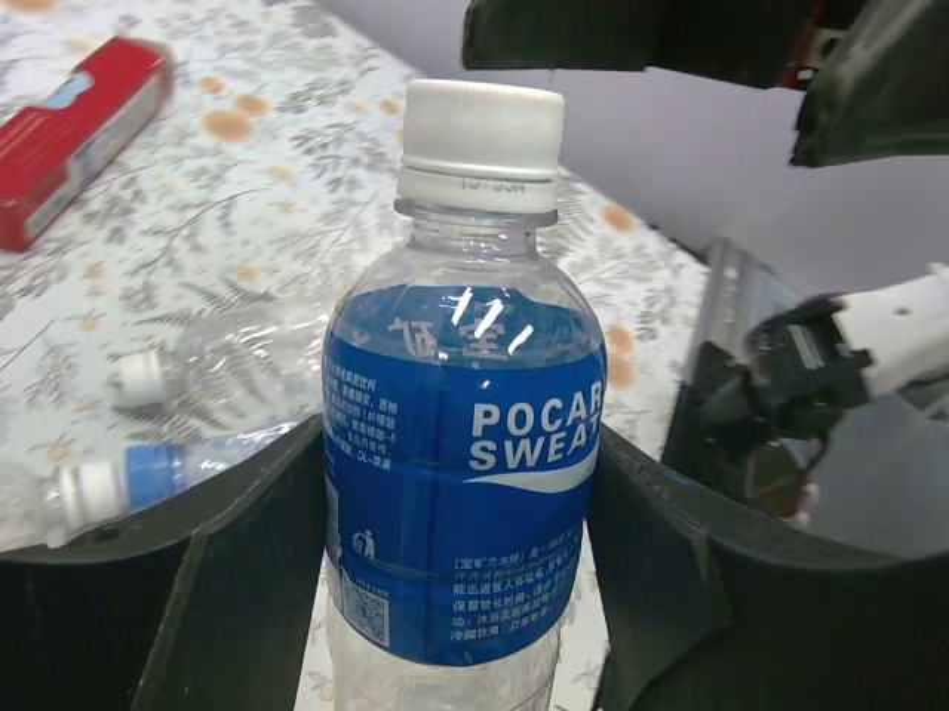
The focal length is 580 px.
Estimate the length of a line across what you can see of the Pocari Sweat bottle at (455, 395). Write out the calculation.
Real size ≈ 5.6 cm
Endpoints: (323, 395), (602, 395)
Apparent size = 602 - 323 = 279 px
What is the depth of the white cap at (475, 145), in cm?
10.9
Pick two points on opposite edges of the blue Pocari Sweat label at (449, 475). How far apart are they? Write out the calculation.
Real size ≈ 5.4 cm
Endpoints: (328, 475), (590, 475)
Apparent size = 590 - 328 = 262 px
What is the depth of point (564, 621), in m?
0.381
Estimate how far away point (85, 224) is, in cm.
40.3
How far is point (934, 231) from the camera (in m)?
0.615
